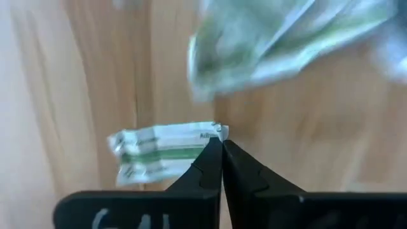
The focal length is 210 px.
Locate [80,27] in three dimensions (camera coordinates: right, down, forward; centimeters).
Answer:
(-6.0, -4.3, 9.9)

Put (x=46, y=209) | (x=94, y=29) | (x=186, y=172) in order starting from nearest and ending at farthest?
(x=186, y=172) < (x=94, y=29) < (x=46, y=209)

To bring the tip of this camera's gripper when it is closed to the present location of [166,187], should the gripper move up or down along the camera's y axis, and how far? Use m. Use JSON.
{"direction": "down", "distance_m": 0.024}

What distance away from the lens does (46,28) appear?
0.099 m

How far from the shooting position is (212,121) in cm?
11.0

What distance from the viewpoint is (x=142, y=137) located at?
114 millimetres

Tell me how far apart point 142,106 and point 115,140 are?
0.087 feet

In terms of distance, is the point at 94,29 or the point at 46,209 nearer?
the point at 94,29

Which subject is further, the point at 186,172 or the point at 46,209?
the point at 46,209

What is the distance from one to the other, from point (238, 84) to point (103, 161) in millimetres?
89

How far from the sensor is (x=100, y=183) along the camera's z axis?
125 millimetres

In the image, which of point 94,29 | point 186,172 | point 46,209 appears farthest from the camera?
point 46,209

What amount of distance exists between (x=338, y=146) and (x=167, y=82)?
100 millimetres

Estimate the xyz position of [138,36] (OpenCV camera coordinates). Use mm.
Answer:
(-32, -39, 100)

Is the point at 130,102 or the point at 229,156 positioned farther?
the point at 130,102

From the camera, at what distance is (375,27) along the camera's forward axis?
3.68 inches

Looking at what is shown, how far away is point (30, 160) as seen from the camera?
121 millimetres

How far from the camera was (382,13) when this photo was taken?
0.092 m

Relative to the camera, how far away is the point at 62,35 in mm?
100

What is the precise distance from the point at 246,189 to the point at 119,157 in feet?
0.271

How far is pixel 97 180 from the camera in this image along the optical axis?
12.4cm

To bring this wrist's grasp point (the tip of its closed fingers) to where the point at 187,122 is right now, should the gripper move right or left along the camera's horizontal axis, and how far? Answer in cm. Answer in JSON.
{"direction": "left", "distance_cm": 1.9}

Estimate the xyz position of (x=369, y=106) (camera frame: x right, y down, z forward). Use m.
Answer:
(0.087, -0.005, 0.107)

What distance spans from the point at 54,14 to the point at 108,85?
0.133ft

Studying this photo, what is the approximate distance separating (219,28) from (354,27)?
2.45 inches

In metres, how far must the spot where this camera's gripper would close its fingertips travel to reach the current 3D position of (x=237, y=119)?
0.019

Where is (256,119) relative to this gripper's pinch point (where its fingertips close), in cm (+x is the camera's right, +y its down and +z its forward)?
(1.7, -1.7, 0.1)
